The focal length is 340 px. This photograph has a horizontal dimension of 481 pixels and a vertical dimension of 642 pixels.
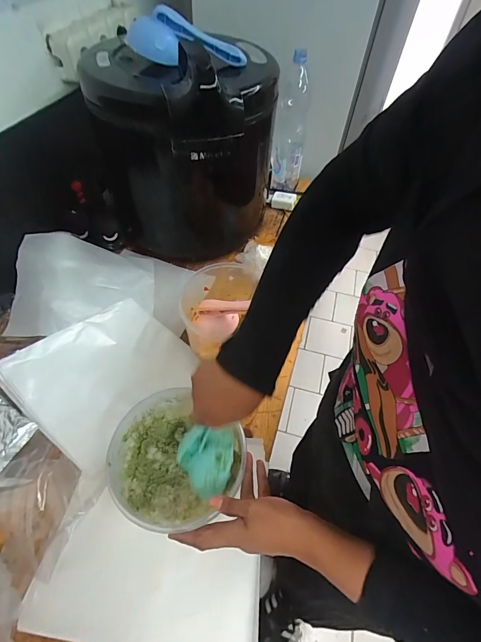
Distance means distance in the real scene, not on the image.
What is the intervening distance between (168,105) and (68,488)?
58.2 centimetres

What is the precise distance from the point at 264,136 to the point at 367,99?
17.68 inches

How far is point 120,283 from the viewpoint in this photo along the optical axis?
724mm

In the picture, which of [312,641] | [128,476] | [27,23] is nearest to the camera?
[128,476]

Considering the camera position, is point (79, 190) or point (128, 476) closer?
point (128, 476)

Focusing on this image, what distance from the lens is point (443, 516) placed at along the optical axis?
0.197 m

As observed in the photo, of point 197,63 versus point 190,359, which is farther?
point 190,359

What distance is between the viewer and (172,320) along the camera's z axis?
68.4cm

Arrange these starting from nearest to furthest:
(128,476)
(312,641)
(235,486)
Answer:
(235,486), (128,476), (312,641)

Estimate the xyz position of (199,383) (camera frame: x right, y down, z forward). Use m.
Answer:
(-0.046, 0.069, 0.380)

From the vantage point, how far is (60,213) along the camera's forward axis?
2.484 feet

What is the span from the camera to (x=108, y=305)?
0.694m

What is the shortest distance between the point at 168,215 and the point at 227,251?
164mm

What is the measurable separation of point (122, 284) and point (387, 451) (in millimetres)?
625

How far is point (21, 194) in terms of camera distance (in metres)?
0.689

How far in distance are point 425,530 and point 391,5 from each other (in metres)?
0.991

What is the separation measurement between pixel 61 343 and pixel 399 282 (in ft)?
1.845

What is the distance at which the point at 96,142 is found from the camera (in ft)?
2.468

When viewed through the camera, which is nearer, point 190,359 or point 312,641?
point 190,359

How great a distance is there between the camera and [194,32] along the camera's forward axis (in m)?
0.571

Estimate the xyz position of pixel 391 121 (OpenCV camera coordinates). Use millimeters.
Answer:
(130, -172, 293)

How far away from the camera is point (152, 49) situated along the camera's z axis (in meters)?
0.573

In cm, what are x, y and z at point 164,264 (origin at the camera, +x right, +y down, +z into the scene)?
(-17.9, -13.2, 80.1)
